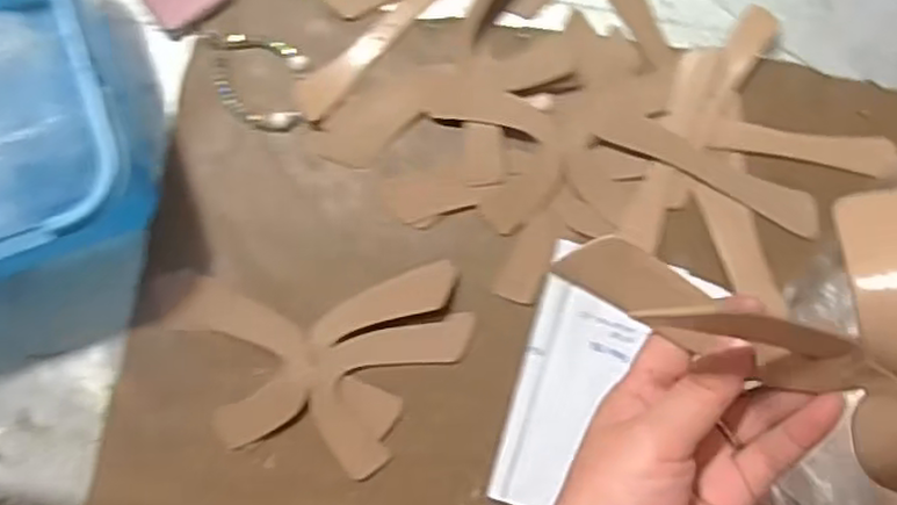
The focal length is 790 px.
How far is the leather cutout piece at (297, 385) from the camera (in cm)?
61.7
